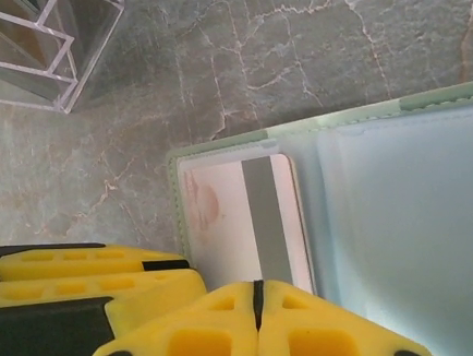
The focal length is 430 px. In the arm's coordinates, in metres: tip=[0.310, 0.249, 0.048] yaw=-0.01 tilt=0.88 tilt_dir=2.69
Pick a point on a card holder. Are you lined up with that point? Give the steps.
Card holder: pixel (453, 212)
Where the gripper would land, going straight down: (325, 275)
Offset right in the picture ≈ 0.027 m
Offset up in the picture ≈ 0.021 m
Picture right, in the arm's axes = (cos(yaw), sin(yaw)) = (cos(-0.01), sin(-0.01)) = (1.000, -0.010)
Picture up, in the arm's axes = (-sin(yaw), cos(yaw)) = (0.010, 1.000)
Move = offset right × picture right + offset up × picture up = 0.027 × (1.000, -0.010) + 0.021 × (0.010, 1.000) = (0.027, 0.021) m
Goal = tip + move = (0.310, 0.249) + (0.027, 0.021) = (0.337, 0.270) m
Distance to move = √(0.027² + 0.021²) = 0.034 m
Lined up (within 0.02 m)? 0.034 ≥ 0.02, so no
